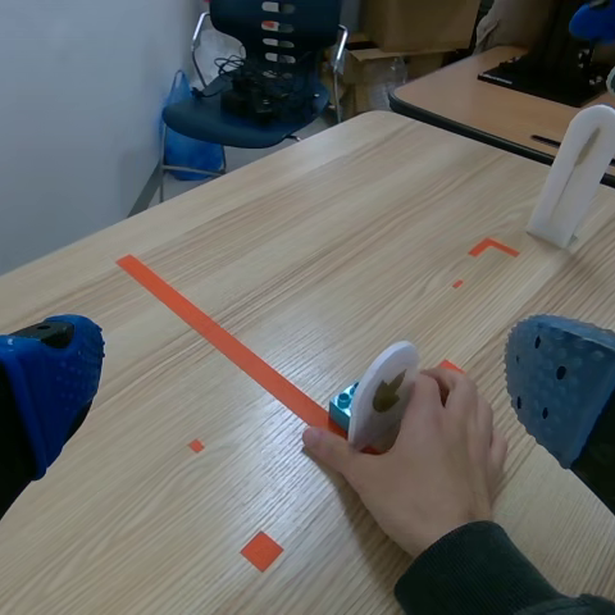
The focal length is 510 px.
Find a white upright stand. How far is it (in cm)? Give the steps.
Pixel: (575, 173)
Edges: (543, 238), (609, 105)
Size in pixels = √((609 - 543)² + (238 - 105)²) = 148 px
True size ≈ 14.7 cm
Distance = focal length × true size / size in pixels = 510 × 14.7 / 148 = 50.7 cm
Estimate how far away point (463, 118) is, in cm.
79.7
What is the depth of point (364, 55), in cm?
208.1
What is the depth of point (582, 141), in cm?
48.3
